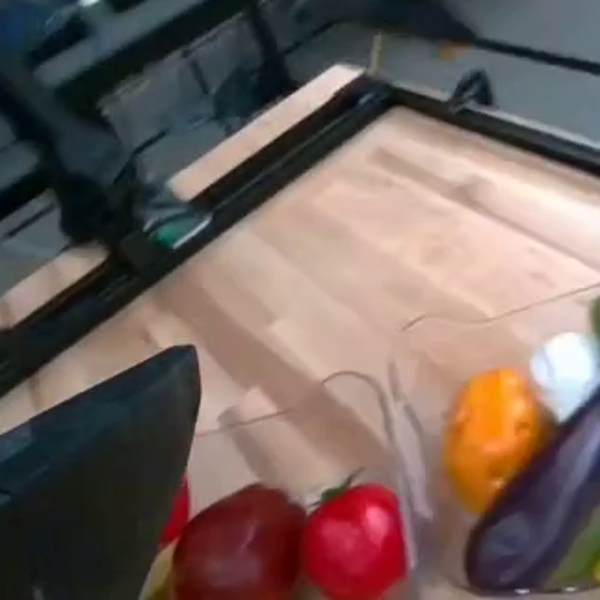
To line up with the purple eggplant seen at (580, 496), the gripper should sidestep right.
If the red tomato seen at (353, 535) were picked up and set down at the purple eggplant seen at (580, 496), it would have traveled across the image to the right.
